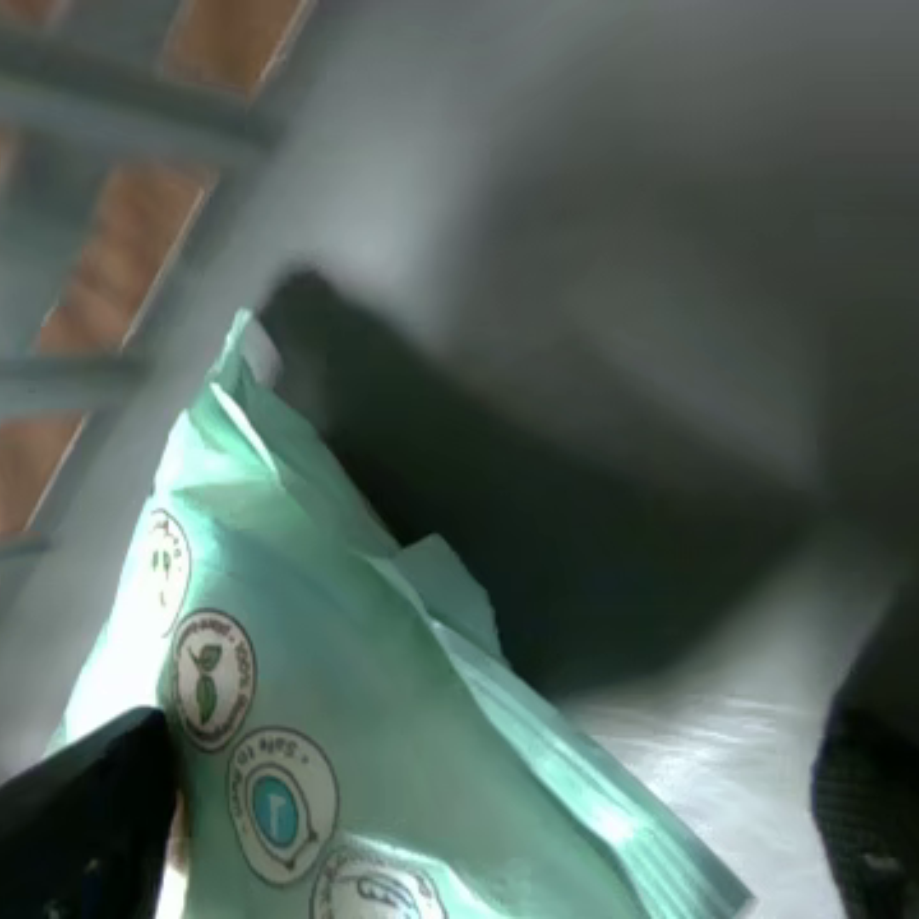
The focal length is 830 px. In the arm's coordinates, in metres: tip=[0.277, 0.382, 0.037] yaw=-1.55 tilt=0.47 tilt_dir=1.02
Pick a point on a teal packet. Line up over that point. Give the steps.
Teal packet: at (402, 795)
Where the gripper would land: (486, 754)
Error right in the picture ≈ -0.001 m
Error up in the picture ≈ 0.005 m (measured parallel to the ground, though from here the point appears below the landing spot)
Picture right, in the arm's axes = (cos(yaw), sin(yaw)) = (cos(-1.55), sin(-1.55)) = (0.021, -1.000)
Picture up, in the arm's axes = (-sin(yaw), cos(yaw)) = (1.000, 0.021)
Move = error right · picture right + error up · picture up = -0.001 · (0.021, -1.000) + 0.005 · (1.000, 0.021) = (0.005, 0.001) m
Target = tip + move = (0.277, 0.382) + (0.005, 0.001) = (0.282, 0.383) m
Length of the move = √(0.005² + 0.001²) = 0.005 m
Lined up already (within 0.02 m)? 0.005 < 0.02, so yes
